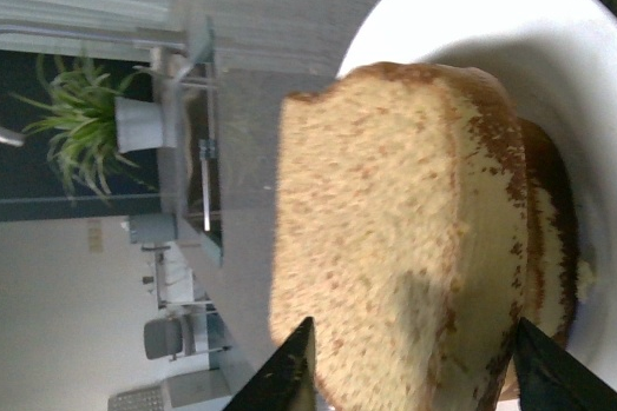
1. how much sideways and how much vertical for the gripper to target the plate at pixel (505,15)
Roughly 3.1 cm right and 5.5 cm up.
2. What's the camera's distance to the plate?
It's roughly 13.1 cm from the lens.
